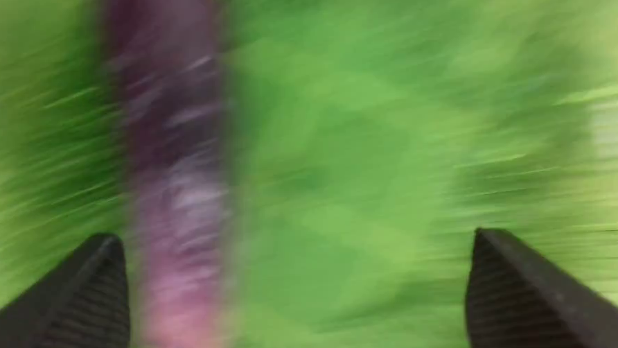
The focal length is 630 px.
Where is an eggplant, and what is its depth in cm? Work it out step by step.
Location: (165, 96)
Endpoints: (122, 133), (226, 127)
Span in the image = sqrt((226 - 122)^2 + (133 - 127)^2) = 104 px
True span: about 2.8 cm
Depth = focal length * true span / span in the image = 630 * 2.8 / 104 = 17.0 cm
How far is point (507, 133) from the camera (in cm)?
19.6
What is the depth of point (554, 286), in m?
0.09
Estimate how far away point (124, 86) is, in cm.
17.0
